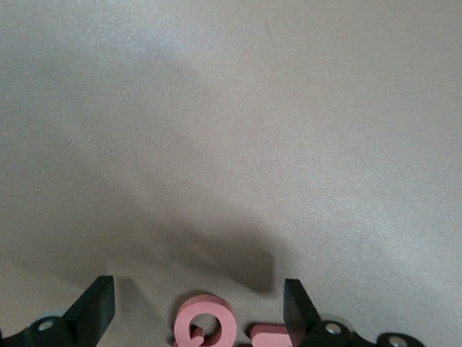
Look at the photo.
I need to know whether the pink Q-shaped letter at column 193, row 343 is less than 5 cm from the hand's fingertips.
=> Yes.
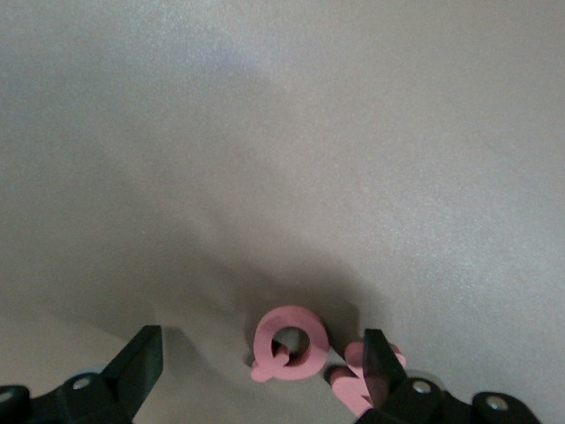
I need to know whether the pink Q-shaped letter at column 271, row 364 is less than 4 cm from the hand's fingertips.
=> Yes.
